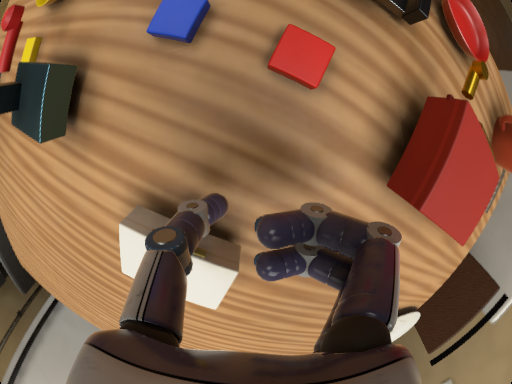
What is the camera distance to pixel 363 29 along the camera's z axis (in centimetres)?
10.1

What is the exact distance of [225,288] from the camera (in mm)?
142

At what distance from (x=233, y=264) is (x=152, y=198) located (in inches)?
3.86

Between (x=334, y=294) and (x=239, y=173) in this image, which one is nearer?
(x=239, y=173)

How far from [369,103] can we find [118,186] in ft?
0.800

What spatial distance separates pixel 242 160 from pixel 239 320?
0.245 m

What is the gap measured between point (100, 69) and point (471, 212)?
37.0 cm

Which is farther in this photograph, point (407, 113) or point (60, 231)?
point (60, 231)

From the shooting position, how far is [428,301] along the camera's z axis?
0.500 metres

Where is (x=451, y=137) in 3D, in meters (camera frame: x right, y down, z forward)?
(0.129, -0.036, 0.076)

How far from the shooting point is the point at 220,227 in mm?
176

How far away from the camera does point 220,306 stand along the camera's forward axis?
23.3 centimetres

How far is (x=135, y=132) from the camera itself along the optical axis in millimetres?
138

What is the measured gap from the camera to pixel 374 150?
0.145 m

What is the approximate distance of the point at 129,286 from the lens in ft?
0.744

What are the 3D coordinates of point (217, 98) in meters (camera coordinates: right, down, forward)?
(-0.029, -0.070, 0.130)

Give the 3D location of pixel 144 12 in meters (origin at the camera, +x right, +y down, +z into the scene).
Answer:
(-0.096, -0.154, 0.092)

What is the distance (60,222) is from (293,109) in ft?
1.145

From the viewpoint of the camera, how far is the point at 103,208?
0.557ft

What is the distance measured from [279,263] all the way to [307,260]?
0.015 m

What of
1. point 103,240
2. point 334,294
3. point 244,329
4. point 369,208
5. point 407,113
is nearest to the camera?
point 407,113

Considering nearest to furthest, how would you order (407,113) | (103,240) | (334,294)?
(407,113)
(103,240)
(334,294)

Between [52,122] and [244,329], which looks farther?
[244,329]
